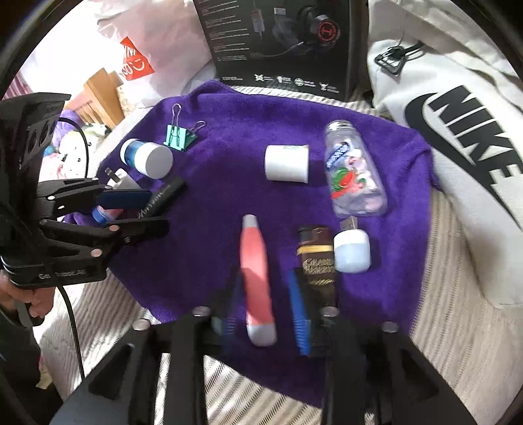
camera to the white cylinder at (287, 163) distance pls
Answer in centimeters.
14.1

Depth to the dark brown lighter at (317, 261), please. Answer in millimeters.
120

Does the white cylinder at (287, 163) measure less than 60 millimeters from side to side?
yes

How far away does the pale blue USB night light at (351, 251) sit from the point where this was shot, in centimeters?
10.8

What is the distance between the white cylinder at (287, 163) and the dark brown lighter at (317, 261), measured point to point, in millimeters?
72

